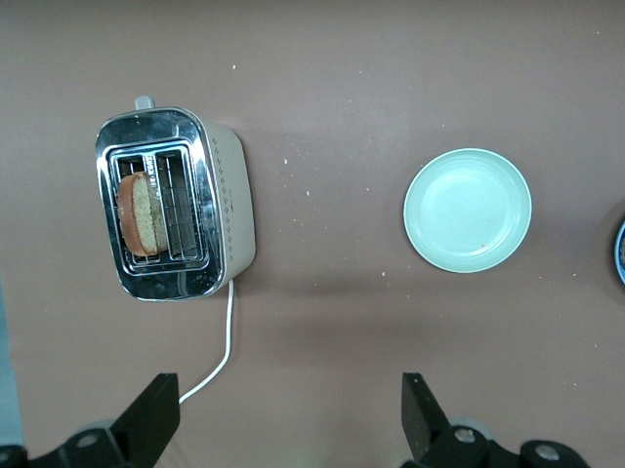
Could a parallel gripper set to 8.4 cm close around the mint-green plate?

No.

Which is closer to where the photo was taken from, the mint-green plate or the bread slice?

The bread slice.

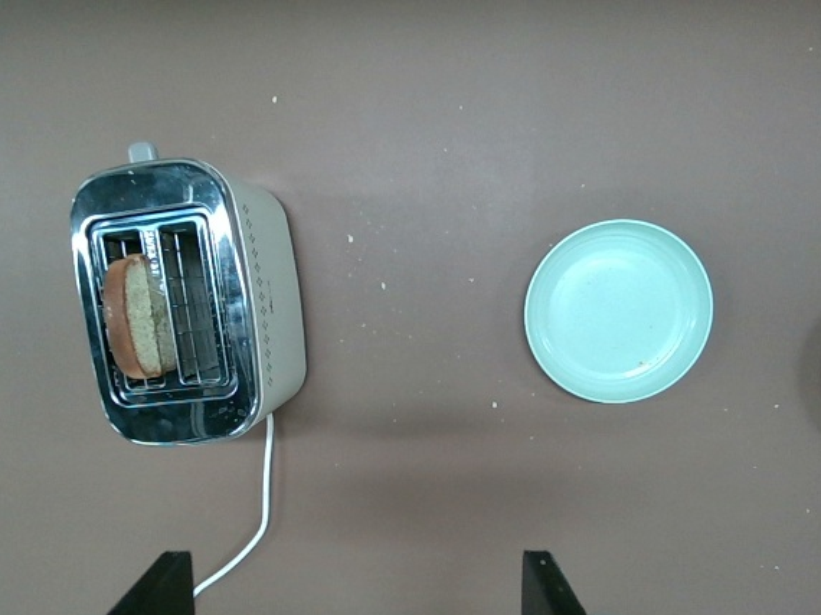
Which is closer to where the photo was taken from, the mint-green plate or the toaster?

The toaster.

